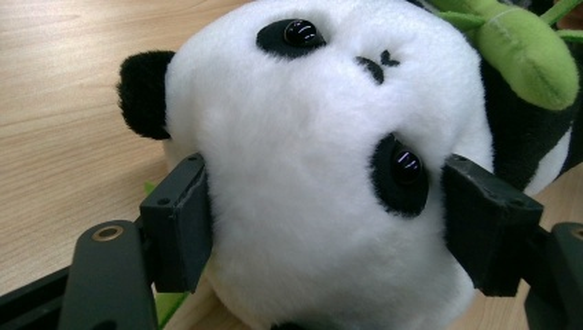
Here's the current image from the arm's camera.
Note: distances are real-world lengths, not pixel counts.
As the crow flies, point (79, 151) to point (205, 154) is 9.2 centimeters.
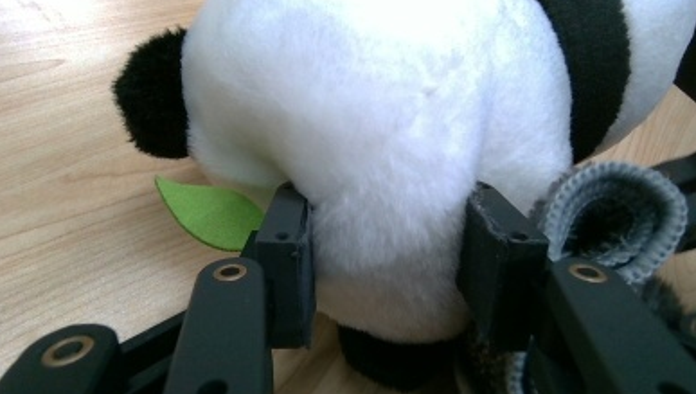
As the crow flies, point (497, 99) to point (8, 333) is 15.7 centimeters.
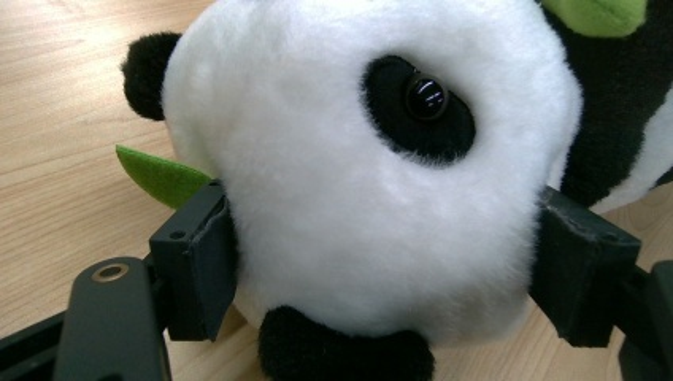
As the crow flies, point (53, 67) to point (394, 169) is 18.6 centimeters.
